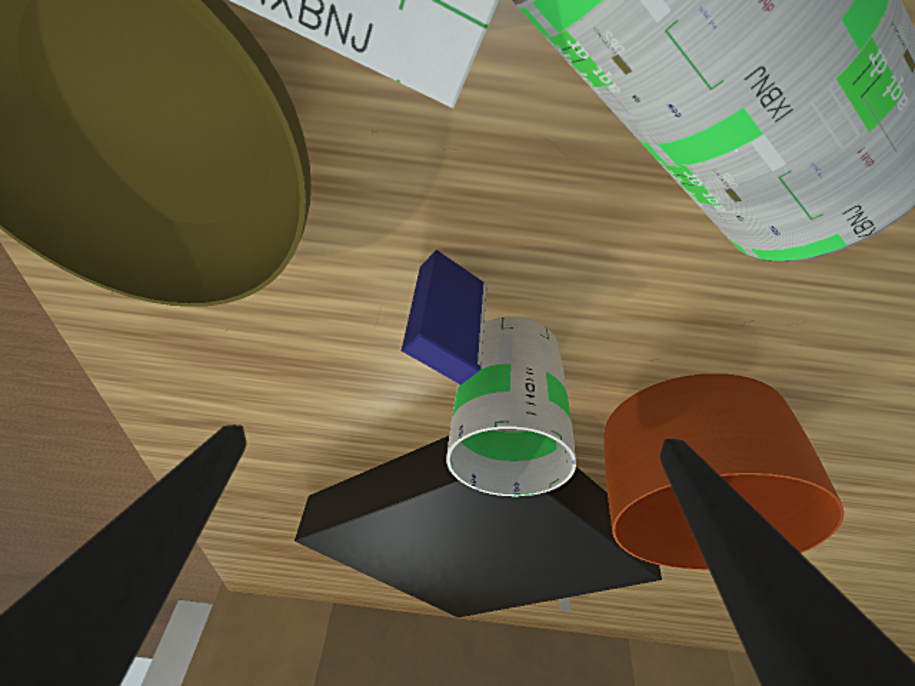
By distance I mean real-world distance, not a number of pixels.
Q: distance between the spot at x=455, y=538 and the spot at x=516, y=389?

19.1 cm

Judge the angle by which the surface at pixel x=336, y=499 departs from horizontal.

90°

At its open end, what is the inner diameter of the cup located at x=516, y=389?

5.6 cm

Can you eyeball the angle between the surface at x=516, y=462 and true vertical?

1°

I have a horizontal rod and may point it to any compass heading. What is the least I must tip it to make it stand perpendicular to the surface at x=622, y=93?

38°

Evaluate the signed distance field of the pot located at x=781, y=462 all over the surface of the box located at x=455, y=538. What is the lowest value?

2.5 cm

